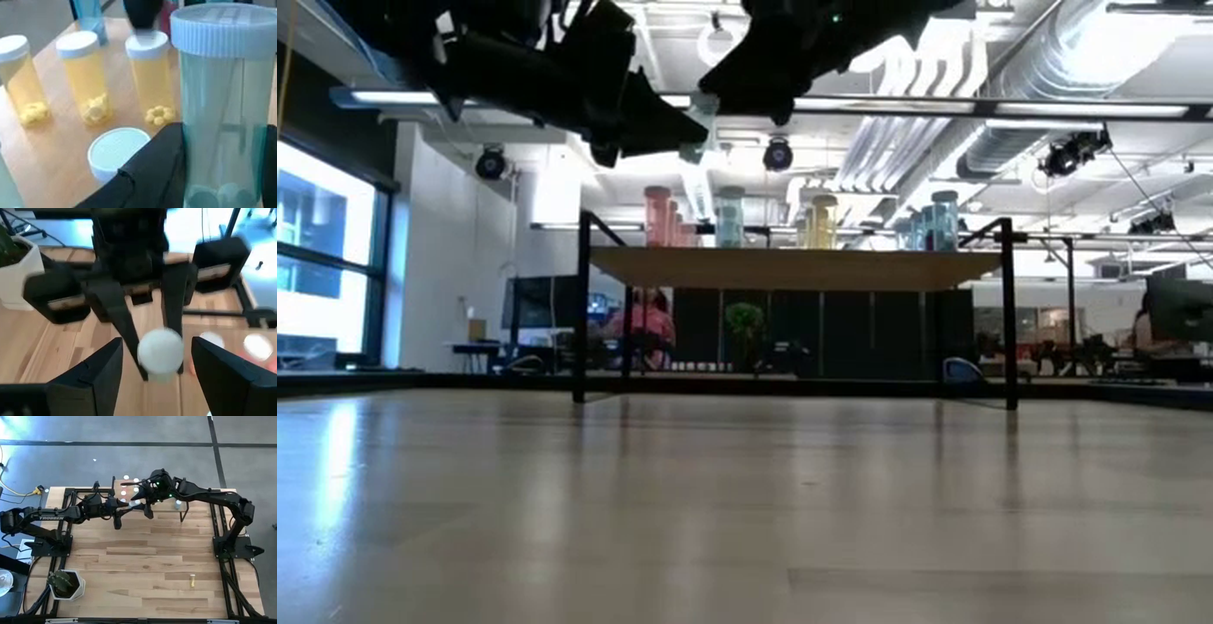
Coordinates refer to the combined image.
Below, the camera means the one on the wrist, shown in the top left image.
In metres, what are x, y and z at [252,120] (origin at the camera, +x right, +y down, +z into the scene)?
(0.027, 0.004, 0.089)

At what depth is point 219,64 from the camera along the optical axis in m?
0.084

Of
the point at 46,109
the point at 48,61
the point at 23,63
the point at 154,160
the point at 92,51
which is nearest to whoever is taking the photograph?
the point at 154,160

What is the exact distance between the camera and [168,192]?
0.231 ft

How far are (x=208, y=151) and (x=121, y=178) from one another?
2.7cm

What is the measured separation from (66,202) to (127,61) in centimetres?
15.2

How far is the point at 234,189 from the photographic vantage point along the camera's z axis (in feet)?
0.310

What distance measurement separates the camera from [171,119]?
262 mm

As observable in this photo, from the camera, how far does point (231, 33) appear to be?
0.080 meters

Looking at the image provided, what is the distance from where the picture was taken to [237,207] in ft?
0.315

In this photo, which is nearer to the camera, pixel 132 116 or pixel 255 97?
pixel 255 97

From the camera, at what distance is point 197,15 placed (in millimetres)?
90

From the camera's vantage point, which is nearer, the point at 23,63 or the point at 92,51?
the point at 92,51

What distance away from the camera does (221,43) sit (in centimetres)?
8.2

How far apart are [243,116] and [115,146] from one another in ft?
0.270

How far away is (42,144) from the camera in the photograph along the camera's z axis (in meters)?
0.267

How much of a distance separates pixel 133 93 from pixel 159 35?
6.5 centimetres

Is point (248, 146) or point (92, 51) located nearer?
point (248, 146)

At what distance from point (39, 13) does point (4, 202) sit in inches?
127.11

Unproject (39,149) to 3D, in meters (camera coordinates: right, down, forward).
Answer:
(-0.063, 0.028, 0.263)

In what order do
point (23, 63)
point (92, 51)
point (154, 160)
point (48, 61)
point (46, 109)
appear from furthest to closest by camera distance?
point (48, 61), point (46, 109), point (23, 63), point (92, 51), point (154, 160)

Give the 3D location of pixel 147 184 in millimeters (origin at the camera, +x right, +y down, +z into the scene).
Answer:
(2, 14, 71)
